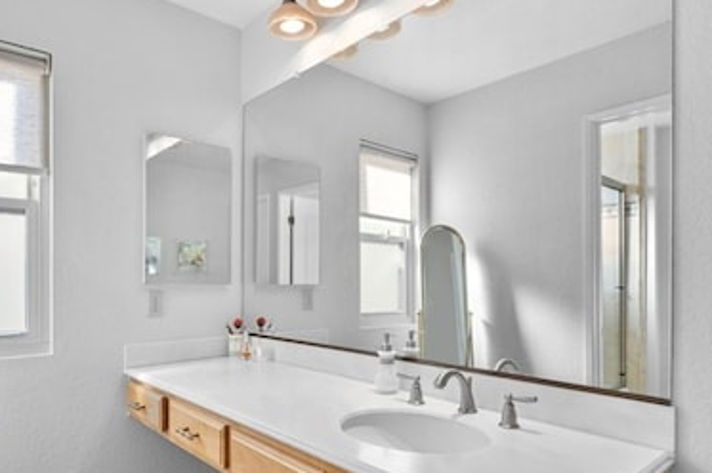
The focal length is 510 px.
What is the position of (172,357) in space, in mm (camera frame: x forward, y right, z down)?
(2348, -874, 584)

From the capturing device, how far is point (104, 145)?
223cm

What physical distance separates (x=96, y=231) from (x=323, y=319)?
3.43 feet

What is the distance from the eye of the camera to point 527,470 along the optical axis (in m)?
1.03

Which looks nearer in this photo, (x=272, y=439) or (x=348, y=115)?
(x=272, y=439)

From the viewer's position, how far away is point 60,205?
2081 mm

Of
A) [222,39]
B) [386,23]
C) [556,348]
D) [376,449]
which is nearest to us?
[376,449]

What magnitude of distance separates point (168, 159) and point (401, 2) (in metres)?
1.23

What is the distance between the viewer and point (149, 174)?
2.35 metres

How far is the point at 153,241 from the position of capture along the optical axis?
232 centimetres

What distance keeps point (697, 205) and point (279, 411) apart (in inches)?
46.8

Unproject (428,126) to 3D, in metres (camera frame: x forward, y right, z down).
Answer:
(1.81, 0.25, -0.37)

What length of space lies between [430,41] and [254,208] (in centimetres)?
122

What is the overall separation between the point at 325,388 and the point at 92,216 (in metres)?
1.25

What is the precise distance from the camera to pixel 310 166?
2.35m

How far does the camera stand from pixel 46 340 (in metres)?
2.02

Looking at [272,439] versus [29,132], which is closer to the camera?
[272,439]

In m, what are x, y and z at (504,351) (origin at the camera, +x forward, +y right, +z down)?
(1.50, 0.44, 0.35)

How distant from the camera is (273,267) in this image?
2.49 meters

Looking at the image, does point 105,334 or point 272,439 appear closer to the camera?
point 272,439

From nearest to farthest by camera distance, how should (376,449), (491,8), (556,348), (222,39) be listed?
(376,449) < (556,348) < (491,8) < (222,39)

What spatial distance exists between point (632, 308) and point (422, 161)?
83 cm

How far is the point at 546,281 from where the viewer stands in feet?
4.77
